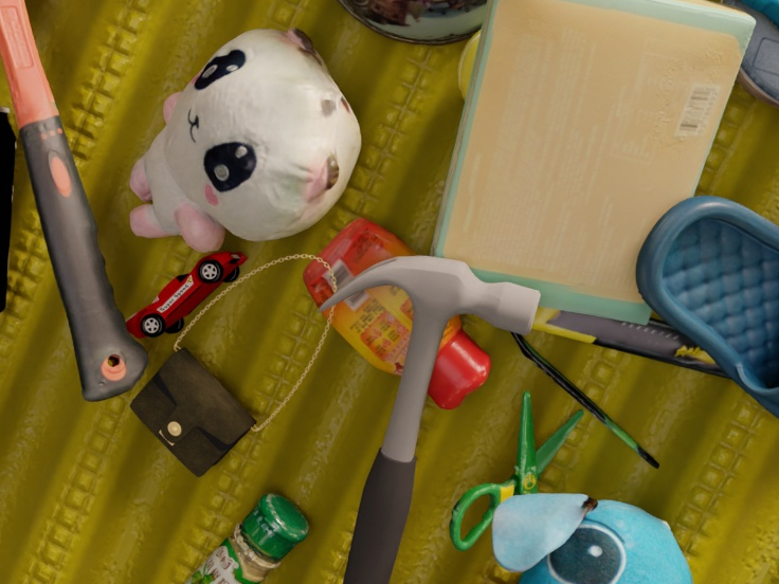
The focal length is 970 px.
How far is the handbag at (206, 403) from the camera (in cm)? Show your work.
Edge pixels: (323, 262), (163, 446)
Physical span ≈ 16.1 cm
Span in the image = sqrt((323 - 163)^2 + (446 - 262)^2) = 244 px
Distance = focal length * physical span / span in the image = 970 * 16.1 / 244 = 64.0 cm
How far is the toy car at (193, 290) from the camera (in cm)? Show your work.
Edge pixels: (136, 338), (233, 252)
Physical span ≈ 8.8 cm
Span in the image = sqrt((233 - 136)^2 + (338 - 252)^2) = 130 px
Distance = focal length * physical span / span in the image = 970 * 8.8 / 130 = 65.7 cm
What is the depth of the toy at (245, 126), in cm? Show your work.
Edge pixels: (136, 161), (357, 160)
Physical span ≈ 14.2 cm
Span in the image = sqrt((357 - 136)^2 + (161 - 160)^2) = 221 px
Distance = focal length * physical span / span in the image = 970 * 14.2 / 221 = 62.3 cm
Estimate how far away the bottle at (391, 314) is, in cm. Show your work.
Edge pixels: (332, 239), (462, 401)
Physical span ≈ 13.6 cm
Span in the image = sqrt((462 - 332)^2 + (401 - 239)^2) = 208 px
Distance = focal length * physical span / span in the image = 970 * 13.6 / 208 = 63.4 cm
